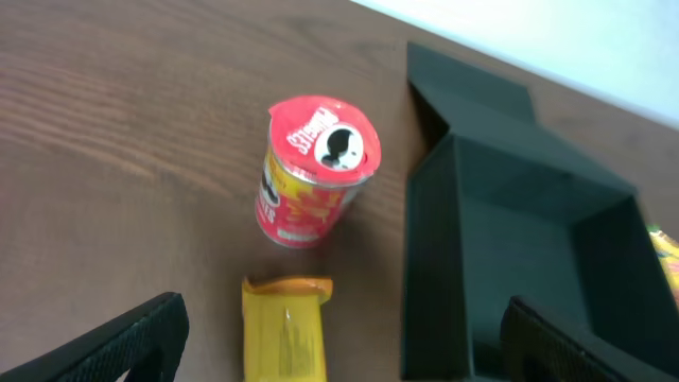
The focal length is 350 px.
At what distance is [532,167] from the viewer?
1.005ft

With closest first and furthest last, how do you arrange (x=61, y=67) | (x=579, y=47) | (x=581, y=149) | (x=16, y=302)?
(x=16, y=302) → (x=61, y=67) → (x=581, y=149) → (x=579, y=47)

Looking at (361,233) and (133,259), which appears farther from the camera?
(361,233)

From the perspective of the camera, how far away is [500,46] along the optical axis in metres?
0.524

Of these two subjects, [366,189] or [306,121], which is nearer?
[306,121]

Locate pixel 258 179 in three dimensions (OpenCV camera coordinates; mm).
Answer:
(-73, -10, 299)

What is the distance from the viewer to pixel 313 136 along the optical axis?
0.209 m

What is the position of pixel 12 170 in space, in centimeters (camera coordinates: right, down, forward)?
(-23.4, -1.5, 24.2)

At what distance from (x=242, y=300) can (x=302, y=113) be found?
0.132m

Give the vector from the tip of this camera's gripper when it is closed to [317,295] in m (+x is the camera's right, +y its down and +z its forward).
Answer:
(-0.016, 0.040, 0.147)

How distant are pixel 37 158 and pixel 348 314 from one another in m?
0.259

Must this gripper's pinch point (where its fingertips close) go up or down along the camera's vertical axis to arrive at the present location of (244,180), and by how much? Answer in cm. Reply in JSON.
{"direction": "up", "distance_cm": 4.3}

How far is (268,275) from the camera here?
0.857 feet

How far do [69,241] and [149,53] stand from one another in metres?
0.195

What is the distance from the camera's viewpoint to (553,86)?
0.541 meters

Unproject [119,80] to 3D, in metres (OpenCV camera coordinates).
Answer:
(-0.199, -0.100, 0.305)

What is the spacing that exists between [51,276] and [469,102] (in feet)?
1.432

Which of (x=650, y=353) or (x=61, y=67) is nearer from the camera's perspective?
(x=650, y=353)

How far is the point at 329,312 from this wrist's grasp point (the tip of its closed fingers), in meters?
0.176

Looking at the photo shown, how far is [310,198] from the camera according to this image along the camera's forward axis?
0.212 m

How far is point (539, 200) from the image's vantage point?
345 mm

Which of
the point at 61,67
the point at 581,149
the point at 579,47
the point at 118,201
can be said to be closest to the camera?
the point at 118,201

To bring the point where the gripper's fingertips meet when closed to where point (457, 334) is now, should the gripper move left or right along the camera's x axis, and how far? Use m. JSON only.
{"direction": "right", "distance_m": 0.072}

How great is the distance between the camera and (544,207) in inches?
13.99

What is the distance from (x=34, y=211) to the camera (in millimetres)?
233

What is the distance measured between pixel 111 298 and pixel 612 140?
64.6 cm

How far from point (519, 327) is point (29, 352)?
0.258 metres
